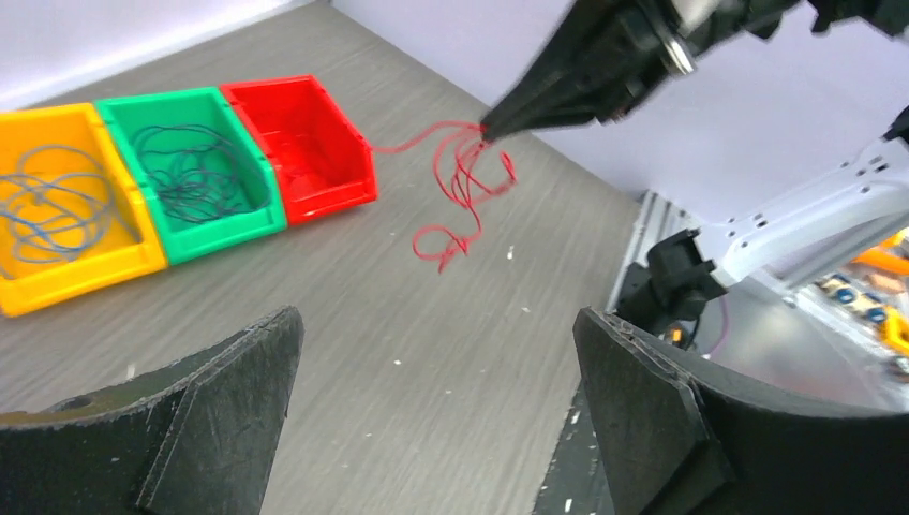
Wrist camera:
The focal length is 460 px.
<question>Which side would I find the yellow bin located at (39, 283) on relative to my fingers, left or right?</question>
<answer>left</answer>
